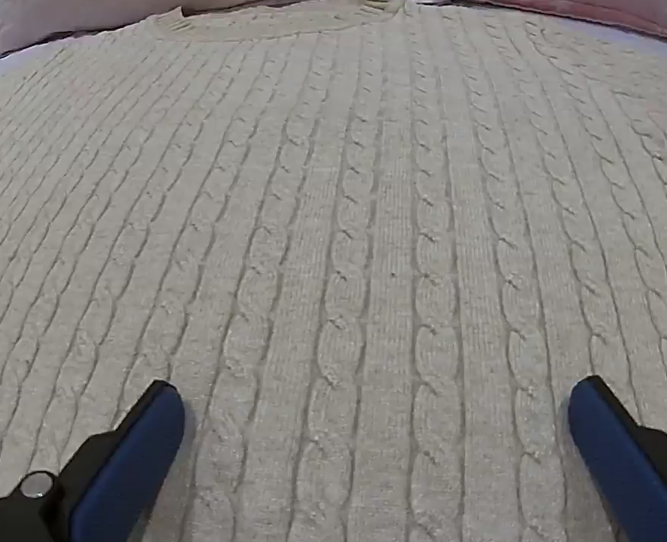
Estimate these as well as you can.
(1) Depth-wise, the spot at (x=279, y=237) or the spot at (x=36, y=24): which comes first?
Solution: The spot at (x=279, y=237).
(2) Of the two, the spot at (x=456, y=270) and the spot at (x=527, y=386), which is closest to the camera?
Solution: The spot at (x=527, y=386).
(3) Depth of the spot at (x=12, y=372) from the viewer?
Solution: 12.6 centimeters.
